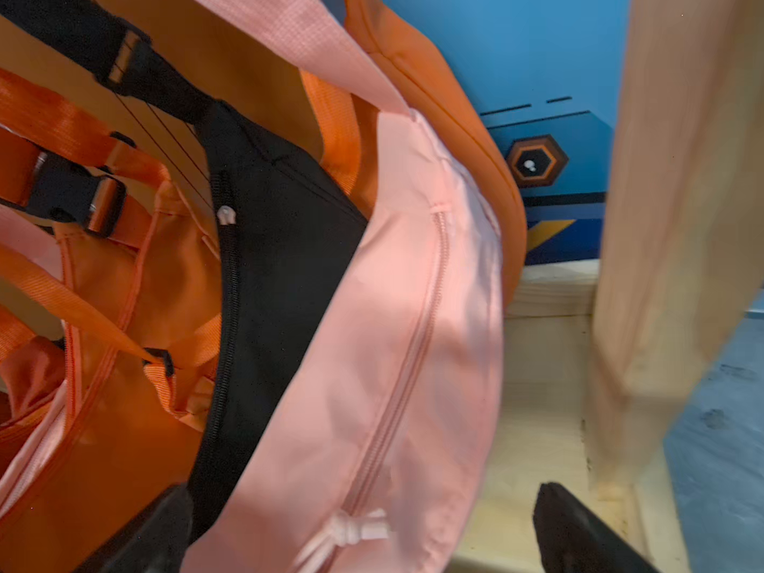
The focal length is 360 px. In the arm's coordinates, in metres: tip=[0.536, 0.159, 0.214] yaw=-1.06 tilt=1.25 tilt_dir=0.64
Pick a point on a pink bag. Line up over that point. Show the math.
Pink bag: pixel (329, 543)
Going straight down, the gripper lands at: (422, 550)
Offset right in the picture ≈ -0.036 m
Offset up in the picture ≈ 0.004 m
Picture right, in the arm's axes = (cos(yaw), sin(yaw)) = (cos(-1.06), sin(-1.06)) = (0.489, -0.872)
Picture up, in the arm's axes = (-sin(yaw), cos(yaw)) = (0.872, 0.489)
Move = offset right × picture right + offset up × picture up = -0.036 × (0.489, -0.872) + 0.004 × (0.872, 0.489) = (-0.014, 0.033) m
New position = tip + move = (0.536, 0.159) + (-0.014, 0.033) = (0.522, 0.192) m
Length of the move = √((-0.014)² + 0.033²) = 0.036 m
Lined up already (within 0.02 m)? 0.036 ≥ 0.02, so no
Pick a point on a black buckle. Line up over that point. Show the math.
Black buckle: pixel (64, 192)
Going straight down, the gripper lands at: (422, 550)
Offset right in the picture ≈ -0.197 m
Offset up in the picture ≈ 0.186 m
Picture right, in the arm's axes = (cos(yaw), sin(yaw)) = (cos(-1.06), sin(-1.06)) = (0.489, -0.872)
Picture up, in the arm's axes = (-sin(yaw), cos(yaw)) = (0.872, 0.489)
Move = offset right × picture right + offset up × picture up = -0.197 × (0.489, -0.872) + 0.186 × (0.872, 0.489) = (0.066, 0.263) m
New position = tip + move = (0.536, 0.159) + (0.066, 0.263) = (0.602, 0.422) m
Length of the move = √(0.066² + 0.263²) = 0.271 m
Lined up already (within 0.02 m)? 0.271 ≥ 0.02, so no
